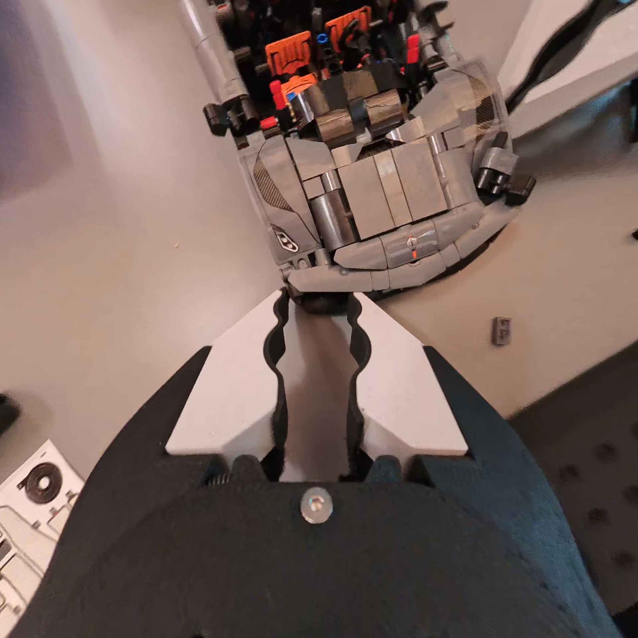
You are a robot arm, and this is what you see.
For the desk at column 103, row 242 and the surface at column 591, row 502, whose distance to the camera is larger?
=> desk at column 103, row 242
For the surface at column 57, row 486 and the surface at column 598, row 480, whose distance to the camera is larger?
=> surface at column 57, row 486
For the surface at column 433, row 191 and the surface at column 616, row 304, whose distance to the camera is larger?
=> surface at column 616, row 304
